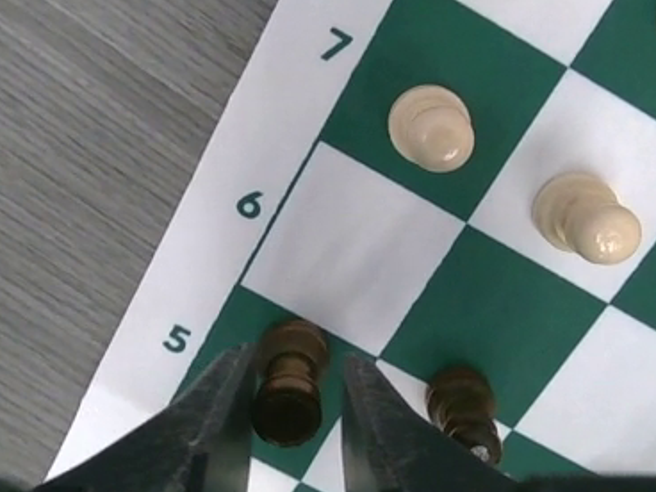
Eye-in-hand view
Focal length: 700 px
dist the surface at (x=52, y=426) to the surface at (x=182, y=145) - 80 mm
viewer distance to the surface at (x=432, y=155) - 121 mm
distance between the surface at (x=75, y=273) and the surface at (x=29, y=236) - 13 mm
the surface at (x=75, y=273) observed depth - 159 mm
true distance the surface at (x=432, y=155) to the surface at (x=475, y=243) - 37 mm
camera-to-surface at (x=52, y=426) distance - 170 mm
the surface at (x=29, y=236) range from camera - 157 mm
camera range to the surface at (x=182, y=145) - 150 mm
